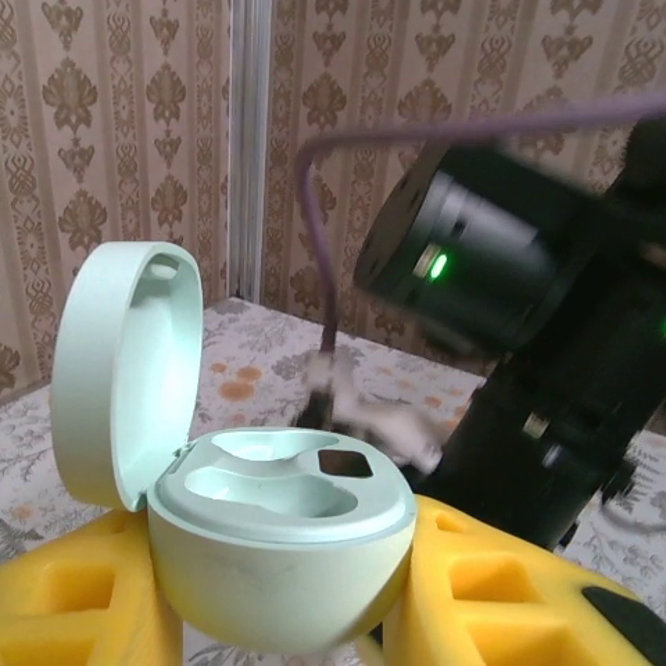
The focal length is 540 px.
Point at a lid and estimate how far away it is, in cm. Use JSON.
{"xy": [136, 336], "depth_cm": 9.5}
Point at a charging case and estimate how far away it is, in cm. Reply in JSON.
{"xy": [282, 555], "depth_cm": 6.1}
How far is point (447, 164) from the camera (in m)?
0.174
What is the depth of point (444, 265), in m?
0.178
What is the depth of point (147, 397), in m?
0.097
